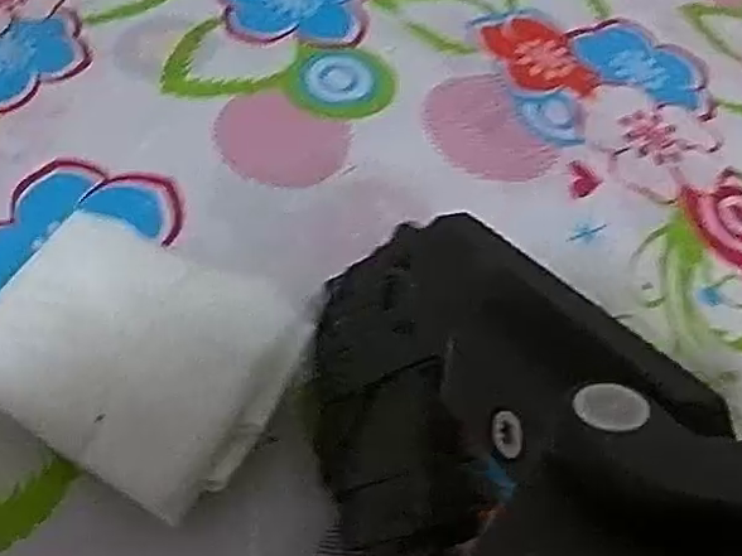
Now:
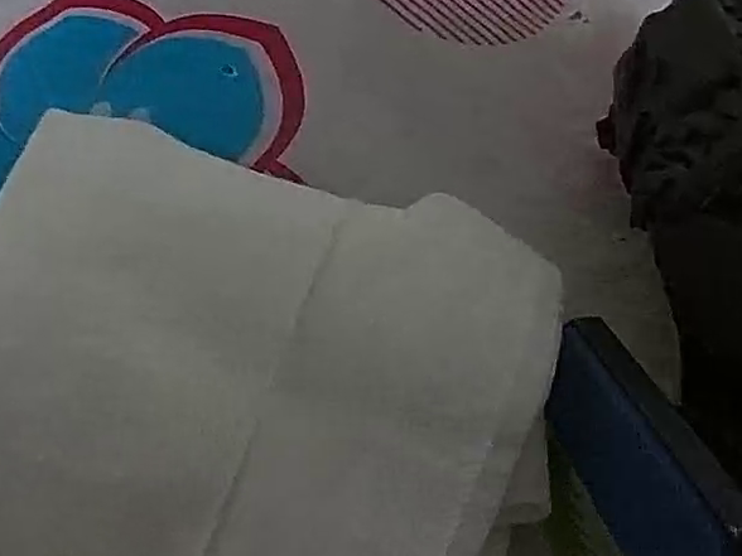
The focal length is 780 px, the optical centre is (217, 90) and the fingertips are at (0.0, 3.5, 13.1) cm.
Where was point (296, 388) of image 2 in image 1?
[156, 325]
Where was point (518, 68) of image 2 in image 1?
[309, 200]
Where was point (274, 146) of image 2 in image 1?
[168, 237]
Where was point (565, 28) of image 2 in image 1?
[343, 176]
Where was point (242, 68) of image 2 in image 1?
[152, 201]
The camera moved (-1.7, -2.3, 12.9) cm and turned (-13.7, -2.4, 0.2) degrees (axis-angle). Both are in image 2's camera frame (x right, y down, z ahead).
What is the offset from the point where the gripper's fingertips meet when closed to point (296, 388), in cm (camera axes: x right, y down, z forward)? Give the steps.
Same point in image 1: (156, 325)
Lens distortion: large, but it mostly cancels out here
Without the rotation = (156, 325) rotated by (13.7, 2.4, -0.2) degrees = (191, 132)
Shift in y = 132 - 388 = -256 px
Pixels from centre = 132 - 90 = 42 px
Depth = (focal length · move down - pixels from centre · move ahead) / shift = (780 · (-2.3) - 42 · 12.9) / (-256) = (-1794 - 541.8) / (-256) = -2335.8 / (-256) = 9.1 cm
Right of the camera ≈ 1.0 cm
Down from the camera ≈ 3.7 cm
From the fingertips = (right, down, depth) - fingertips = (1.0, 3.7, 9.1) - (0.0, 3.5, 13.1) = (1.0, 0.2, -4.0) cm
Is that point where the fingertips would close? maybe
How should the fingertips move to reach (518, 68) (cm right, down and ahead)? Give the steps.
Same point in image 1: (309, 200)
Lens distortion: too large to triangulate
Estimated depth ≈ 15.1 cm
Right of the camera ≈ 6.1 cm
Down from the camera ≈ -0.4 cm
From the fingertips = (right, down, depth) - fingertips = (6.1, -0.4, 15.1) - (0.0, 3.5, 13.1) = (6.1, -3.9, 2.0) cm
Is that point where the fingertips would close? no
